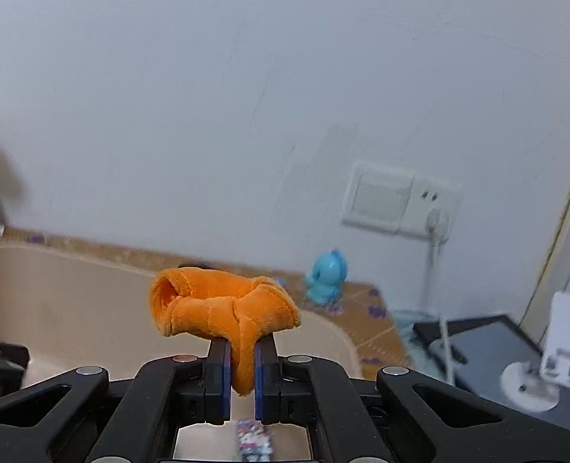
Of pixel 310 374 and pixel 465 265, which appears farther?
pixel 465 265

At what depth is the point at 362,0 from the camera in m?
0.510

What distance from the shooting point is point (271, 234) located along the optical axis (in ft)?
2.058

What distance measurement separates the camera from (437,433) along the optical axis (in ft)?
0.216

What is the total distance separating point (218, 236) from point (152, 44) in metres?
0.283

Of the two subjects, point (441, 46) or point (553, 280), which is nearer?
point (441, 46)

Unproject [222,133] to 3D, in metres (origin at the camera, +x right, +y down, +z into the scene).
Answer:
(-0.081, -0.130, 0.564)

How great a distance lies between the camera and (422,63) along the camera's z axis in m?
0.549

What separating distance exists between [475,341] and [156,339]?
1.623 ft

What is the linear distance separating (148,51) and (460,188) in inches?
19.04

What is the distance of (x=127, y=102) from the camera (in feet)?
1.754

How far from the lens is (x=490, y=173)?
620 mm

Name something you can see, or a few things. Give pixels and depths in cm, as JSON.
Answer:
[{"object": "tablet", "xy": [509, 355], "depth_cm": 59.1}, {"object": "rolled orange cloth", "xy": [222, 308], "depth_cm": 13.2}]

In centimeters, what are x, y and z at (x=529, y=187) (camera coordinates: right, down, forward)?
(40.1, -7.2, 63.5)

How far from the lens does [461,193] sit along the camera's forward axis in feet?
2.060

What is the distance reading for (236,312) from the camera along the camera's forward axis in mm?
131

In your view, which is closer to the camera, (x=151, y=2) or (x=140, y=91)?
(x=151, y=2)

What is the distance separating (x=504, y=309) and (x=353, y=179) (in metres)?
0.395
